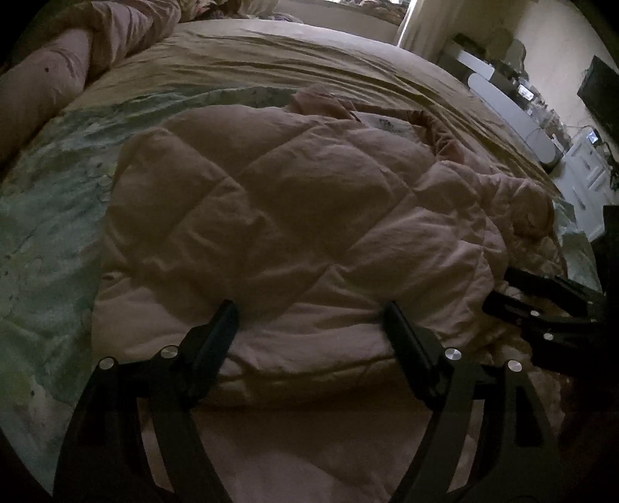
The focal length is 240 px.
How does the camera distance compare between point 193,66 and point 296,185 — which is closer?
point 296,185

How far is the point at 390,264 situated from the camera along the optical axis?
0.116 m

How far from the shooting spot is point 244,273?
0.349ft

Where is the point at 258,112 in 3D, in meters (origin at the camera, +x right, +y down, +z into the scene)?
(-0.034, -0.092, 0.141)

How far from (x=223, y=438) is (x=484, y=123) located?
0.839m

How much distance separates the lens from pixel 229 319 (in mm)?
94

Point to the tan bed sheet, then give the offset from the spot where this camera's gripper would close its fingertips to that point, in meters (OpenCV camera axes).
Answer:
(271, 50), offset (-0.095, -0.530, 0.314)

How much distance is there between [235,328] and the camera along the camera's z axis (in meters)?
0.097

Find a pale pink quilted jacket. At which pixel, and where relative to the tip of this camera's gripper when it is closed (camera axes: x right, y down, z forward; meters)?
(294, 194), offset (-0.007, -0.061, -0.013)

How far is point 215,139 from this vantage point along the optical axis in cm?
12.3

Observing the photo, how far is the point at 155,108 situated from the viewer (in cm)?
23.6

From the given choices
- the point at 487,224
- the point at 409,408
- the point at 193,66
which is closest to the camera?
the point at 409,408

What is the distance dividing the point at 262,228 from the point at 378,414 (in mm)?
116

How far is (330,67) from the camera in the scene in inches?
16.33

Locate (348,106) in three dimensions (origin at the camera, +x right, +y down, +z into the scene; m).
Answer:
(0.052, -0.187, 0.276)

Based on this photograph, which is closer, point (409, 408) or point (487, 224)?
point (409, 408)

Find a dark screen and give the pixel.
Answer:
(600, 93)

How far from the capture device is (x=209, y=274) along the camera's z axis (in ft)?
0.333

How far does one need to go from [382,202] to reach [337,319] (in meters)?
0.068

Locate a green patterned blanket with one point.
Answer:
(47, 217)
